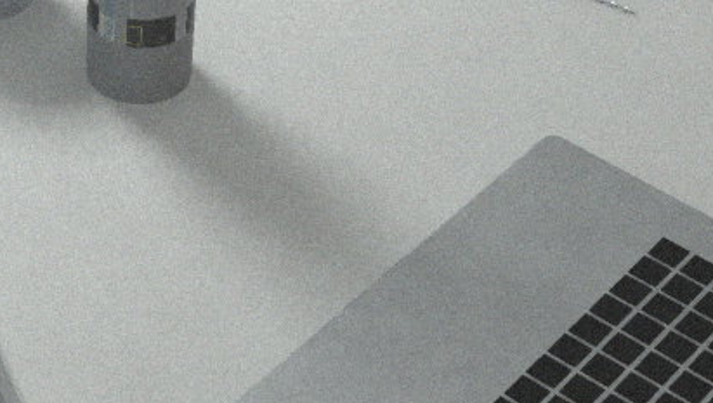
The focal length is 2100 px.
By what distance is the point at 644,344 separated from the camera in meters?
1.046

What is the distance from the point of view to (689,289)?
3.536 feet

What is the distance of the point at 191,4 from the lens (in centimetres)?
114.1

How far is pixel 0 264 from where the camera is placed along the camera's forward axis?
105.8 cm

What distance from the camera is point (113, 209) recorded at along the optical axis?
3.600 feet

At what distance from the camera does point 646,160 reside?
117.1 centimetres

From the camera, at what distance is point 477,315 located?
1049 mm

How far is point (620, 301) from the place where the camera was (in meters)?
1.066
